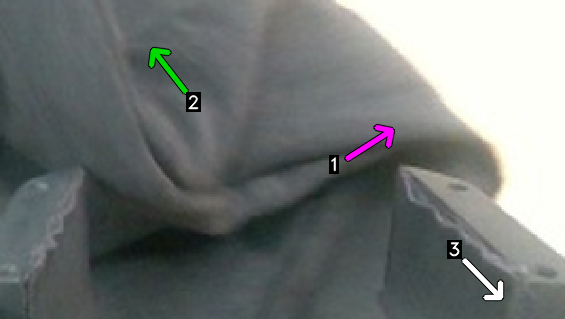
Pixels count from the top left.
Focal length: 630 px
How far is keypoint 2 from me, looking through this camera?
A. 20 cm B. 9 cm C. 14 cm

C

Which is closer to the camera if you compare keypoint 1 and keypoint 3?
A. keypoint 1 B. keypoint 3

B

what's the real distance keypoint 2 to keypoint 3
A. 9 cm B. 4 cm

A

